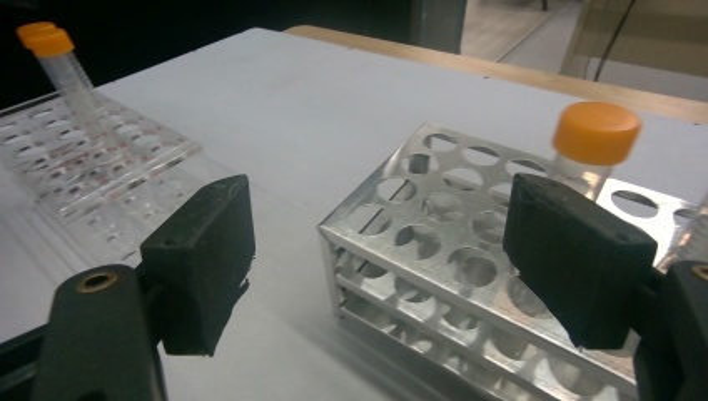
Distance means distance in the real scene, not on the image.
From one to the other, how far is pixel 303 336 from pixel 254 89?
0.32 m

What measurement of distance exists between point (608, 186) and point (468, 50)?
2.44 metres

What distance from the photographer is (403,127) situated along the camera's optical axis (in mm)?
349

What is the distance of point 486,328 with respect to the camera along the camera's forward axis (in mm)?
137

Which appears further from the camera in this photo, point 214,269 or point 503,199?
point 503,199

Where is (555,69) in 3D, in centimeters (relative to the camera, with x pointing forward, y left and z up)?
(207.3, -116.6, 76.1)

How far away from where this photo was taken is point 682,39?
1.13 m

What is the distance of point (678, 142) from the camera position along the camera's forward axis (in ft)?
1.02

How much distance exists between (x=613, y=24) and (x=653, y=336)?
1.55 metres

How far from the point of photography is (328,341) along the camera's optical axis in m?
0.19

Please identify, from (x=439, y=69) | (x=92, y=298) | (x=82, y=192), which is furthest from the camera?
(x=439, y=69)

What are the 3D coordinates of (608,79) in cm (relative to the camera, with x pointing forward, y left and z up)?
(161.3, -114.8, 54.8)

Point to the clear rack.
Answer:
(101, 157)

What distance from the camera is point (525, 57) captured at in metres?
2.21

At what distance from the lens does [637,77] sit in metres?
1.67

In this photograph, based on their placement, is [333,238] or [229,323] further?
[229,323]

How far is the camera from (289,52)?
512mm

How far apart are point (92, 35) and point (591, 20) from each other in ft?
4.84
